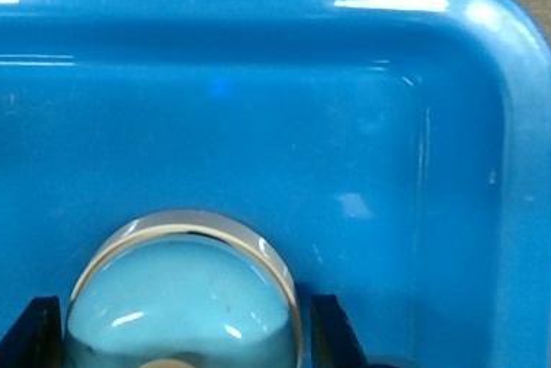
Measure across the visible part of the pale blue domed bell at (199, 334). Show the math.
True size ≈ 5.7 cm
Endpoints: (66, 334), (301, 334)
Apparent size = 301 − 66 = 235 px
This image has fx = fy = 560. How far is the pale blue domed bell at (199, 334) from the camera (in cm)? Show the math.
Depth = focal length × true size / apparent size = 560 × 5.7 / 235 = 13.6 cm
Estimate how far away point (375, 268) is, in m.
0.156
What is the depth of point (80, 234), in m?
0.160
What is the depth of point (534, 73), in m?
0.121
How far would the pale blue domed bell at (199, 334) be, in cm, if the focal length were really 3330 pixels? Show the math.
Depth = focal length × true size / apparent size = 3330 × 5.7 / 235 = 80.8 cm
